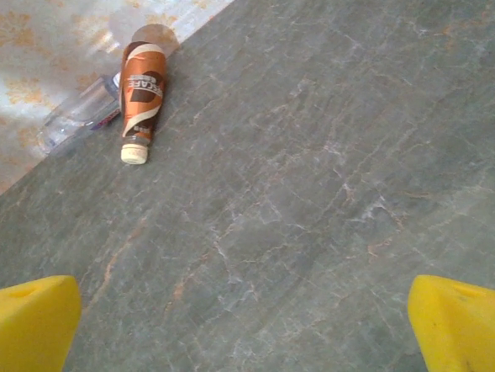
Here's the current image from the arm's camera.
The along-axis distance from the fingertips to the white cap at (134, 153) works out to 31.1 centimetres.
The left/right displacement of the white cap at (134, 153) relative to the tool tip is 13.8 centimetres to the left.
